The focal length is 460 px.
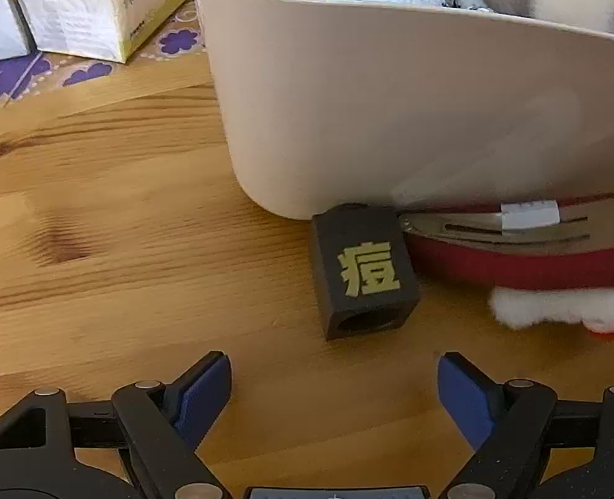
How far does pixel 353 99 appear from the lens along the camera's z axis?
0.124 m

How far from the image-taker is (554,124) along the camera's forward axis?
13.8 centimetres

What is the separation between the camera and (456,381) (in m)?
0.117

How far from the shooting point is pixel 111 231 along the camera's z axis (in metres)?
0.203

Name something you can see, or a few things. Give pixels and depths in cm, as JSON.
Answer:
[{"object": "bin", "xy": [461, 104], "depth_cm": 12.7}, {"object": "black block", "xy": [365, 272], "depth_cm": 16.4}]

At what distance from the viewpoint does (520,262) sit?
0.166m

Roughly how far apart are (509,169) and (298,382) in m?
0.117

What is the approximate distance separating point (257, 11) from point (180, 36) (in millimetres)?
205

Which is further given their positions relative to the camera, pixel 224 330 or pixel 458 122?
pixel 224 330

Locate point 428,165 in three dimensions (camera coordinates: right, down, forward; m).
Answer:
(0.043, -0.030, 0.158)

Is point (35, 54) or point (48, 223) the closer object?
point (48, 223)

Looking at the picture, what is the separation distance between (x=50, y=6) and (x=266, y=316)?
23.0 cm

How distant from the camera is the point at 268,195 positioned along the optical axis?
0.182 m

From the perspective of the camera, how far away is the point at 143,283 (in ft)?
0.629

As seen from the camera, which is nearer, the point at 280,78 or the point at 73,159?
the point at 280,78

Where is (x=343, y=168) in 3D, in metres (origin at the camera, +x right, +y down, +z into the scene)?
(0.012, -0.028, 0.157)

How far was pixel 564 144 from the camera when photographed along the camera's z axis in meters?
0.150

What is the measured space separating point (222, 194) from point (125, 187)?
5.0 cm
